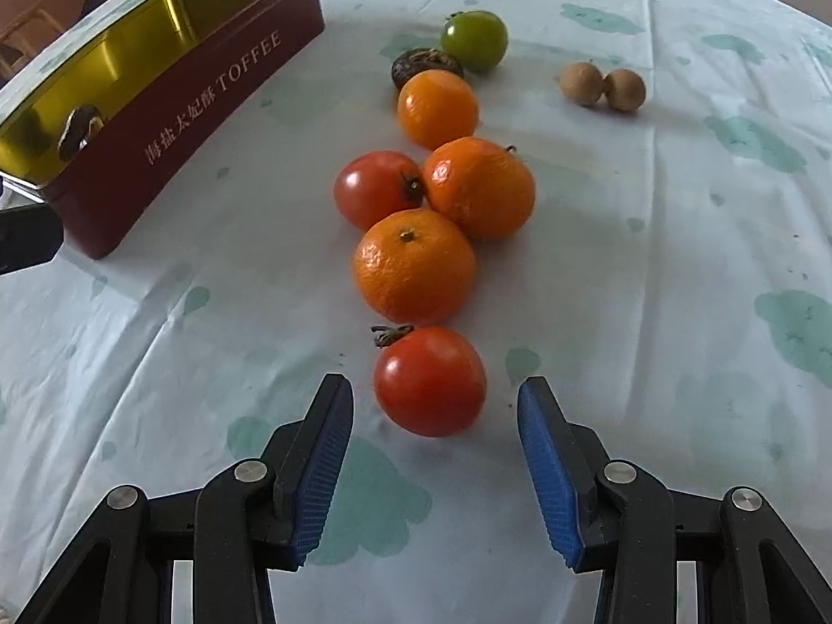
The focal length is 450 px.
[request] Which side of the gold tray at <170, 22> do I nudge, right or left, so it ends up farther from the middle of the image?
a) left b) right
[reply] b
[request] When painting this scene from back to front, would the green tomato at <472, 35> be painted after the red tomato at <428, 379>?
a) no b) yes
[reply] a
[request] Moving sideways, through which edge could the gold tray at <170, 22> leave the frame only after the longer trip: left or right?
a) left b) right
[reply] b
